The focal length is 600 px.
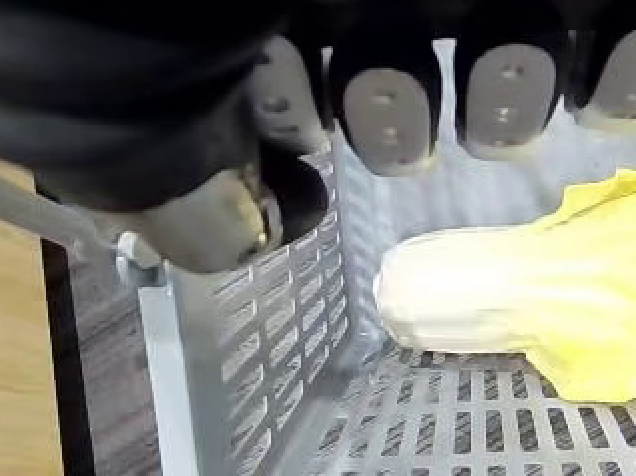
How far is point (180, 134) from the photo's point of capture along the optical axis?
0.217 feet

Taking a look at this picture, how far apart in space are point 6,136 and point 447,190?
1.113 ft

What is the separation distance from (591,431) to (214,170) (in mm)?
263

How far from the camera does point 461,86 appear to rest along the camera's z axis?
8.3 cm

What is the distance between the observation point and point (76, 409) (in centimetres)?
91.7

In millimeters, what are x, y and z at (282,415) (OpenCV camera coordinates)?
(-15, 81, 289)

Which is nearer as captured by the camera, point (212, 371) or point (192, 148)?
point (192, 148)

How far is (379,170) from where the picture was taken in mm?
99

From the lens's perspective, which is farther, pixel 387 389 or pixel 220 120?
pixel 387 389

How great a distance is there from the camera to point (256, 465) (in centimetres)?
26.6

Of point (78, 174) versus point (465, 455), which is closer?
point (78, 174)

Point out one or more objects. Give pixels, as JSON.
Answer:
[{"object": "pale yellow napa cabbage", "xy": [595, 287]}]

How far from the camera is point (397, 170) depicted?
9.9 cm

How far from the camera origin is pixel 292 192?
0.103 metres

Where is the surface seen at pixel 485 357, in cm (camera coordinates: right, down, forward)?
(9.8, 6.9, 35.0)

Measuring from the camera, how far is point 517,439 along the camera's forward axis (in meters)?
0.280

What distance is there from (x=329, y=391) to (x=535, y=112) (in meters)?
0.265

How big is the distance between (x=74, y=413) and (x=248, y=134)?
93.1 centimetres
